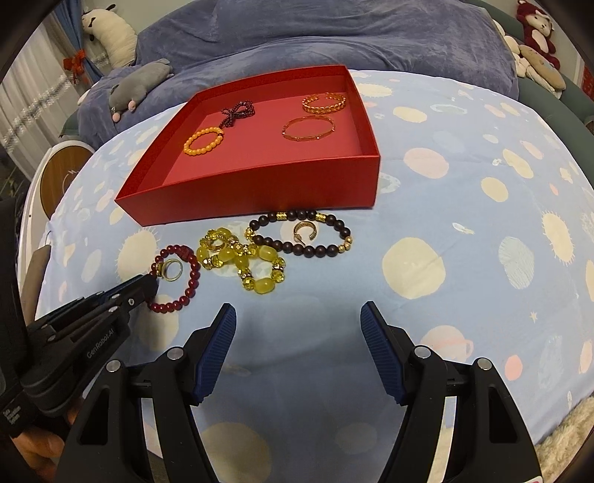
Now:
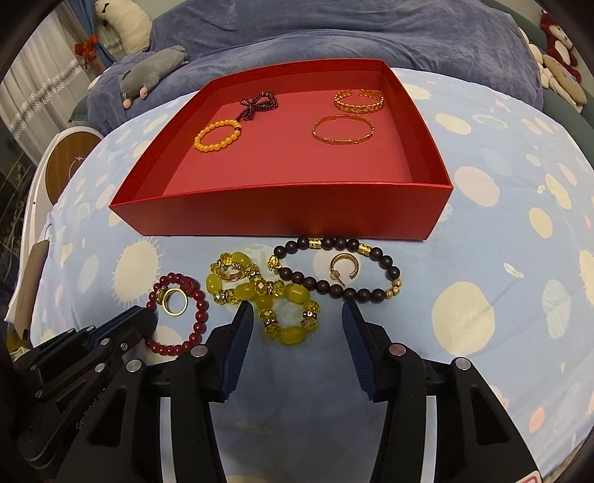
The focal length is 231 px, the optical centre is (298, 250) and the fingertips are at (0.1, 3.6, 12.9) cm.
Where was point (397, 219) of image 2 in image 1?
[344, 189]
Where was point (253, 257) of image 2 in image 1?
[234, 231]
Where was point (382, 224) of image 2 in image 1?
[334, 195]
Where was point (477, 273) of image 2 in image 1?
[424, 231]
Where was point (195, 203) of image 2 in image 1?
[188, 190]
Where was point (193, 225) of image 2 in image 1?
[186, 210]
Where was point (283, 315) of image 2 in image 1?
[257, 272]
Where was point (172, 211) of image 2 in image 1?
[168, 200]
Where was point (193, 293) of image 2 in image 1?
[188, 257]
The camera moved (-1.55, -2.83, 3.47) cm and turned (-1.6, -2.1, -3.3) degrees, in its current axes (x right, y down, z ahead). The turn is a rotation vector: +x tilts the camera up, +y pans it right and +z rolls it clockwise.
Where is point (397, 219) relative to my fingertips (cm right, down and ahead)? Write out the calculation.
In image 1: (344, 189)
Lens distortion: too large to triangulate
Depth ≈ 12.0 cm
Right of the camera ≈ 5.5 cm
Down from the camera ≈ -1.7 cm
From the fingertips = (right, down, depth) - fingertips = (5.5, -1.7, 12.0) - (0.1, 3.6, 12.9) = (5.4, -5.3, -0.9) cm
Between the fingers? no
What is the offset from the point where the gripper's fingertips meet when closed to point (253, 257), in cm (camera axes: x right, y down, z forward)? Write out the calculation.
In image 1: (234, 231)
Lens distortion: small
Corrected for the turn = (234, 231) rotated by (1.6, 2.1, 3.3) degrees = (244, 221)
Disparity in y = 221 - 257 = -36 px
Pixels from centre = 221 - 250 = -29 px
Depth = (focal length × move down - pixels from centre × move ahead) / disparity = (231 × (-2.83) - (-29) × 3.47) / (-36) = (-653.73 - (-100.63)) / (-36) = -553.1 / (-36) = 15.4 cm
Right of the camera = (x - centre x) × depth / focal length = (253 - 298) × 15.4 / 231 = -3.0 cm
Down from the camera = (y - centre y) × depth / focal length = (257 - 250) × 15.4 / 231 = 0.5 cm
From the fingertips = (right, down, depth) - fingertips = (-3.0, 0.5, 15.4) - (0.1, 3.6, 12.9) = (-3.1, -3.1, 2.5) cm
Between the fingers? no
